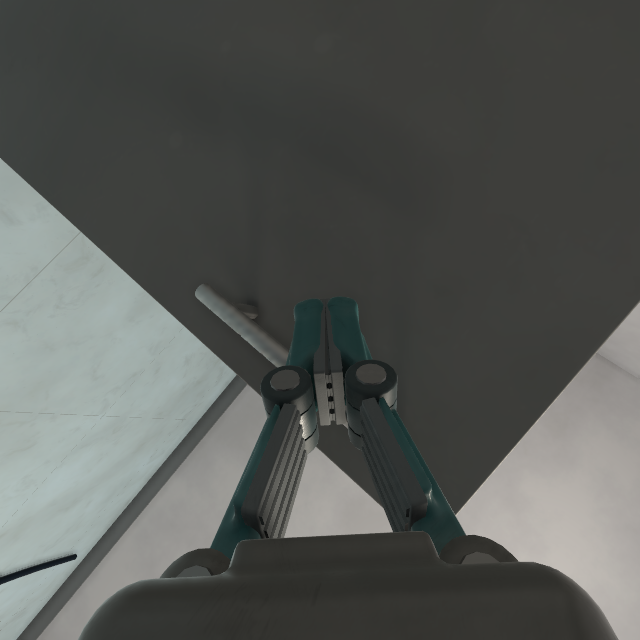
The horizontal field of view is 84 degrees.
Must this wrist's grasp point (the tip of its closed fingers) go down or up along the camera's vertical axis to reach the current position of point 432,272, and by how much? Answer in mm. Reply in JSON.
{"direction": "up", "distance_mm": 38}

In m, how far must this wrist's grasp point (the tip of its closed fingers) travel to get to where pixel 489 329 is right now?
0.120

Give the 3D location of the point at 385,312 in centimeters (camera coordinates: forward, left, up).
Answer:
(22.8, -4.2, 0.5)

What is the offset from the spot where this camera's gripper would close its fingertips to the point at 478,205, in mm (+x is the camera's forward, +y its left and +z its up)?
(78, -92, 78)

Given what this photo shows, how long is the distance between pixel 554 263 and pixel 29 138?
0.470 m

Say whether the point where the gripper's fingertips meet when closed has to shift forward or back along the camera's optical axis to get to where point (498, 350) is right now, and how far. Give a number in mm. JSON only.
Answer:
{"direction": "forward", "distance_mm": 70}

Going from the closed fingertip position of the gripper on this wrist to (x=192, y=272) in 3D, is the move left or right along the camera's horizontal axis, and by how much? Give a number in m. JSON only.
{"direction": "left", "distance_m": 0.104}

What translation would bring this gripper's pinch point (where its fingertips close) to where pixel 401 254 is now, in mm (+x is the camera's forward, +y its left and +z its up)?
(91, -49, 51)

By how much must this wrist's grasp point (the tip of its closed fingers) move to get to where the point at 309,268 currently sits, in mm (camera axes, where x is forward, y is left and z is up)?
(111, 10, 45)

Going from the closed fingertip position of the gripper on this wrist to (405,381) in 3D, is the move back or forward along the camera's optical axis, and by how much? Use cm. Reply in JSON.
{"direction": "forward", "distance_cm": 8.6}

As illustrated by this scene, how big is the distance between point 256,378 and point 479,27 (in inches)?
10.56

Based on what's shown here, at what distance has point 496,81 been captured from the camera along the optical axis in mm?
214

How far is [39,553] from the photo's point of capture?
5.180 ft

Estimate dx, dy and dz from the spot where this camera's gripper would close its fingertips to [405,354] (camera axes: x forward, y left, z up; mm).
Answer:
(87, -51, -13)

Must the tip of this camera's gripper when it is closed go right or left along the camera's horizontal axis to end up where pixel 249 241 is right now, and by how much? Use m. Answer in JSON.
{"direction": "left", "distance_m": 0.056}

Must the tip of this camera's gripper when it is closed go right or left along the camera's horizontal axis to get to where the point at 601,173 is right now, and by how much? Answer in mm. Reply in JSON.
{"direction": "right", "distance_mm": 151}

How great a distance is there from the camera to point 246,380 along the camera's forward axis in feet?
0.848

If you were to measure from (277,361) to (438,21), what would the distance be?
0.239m

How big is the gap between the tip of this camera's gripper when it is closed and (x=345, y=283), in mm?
108

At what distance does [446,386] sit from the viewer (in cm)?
21.4
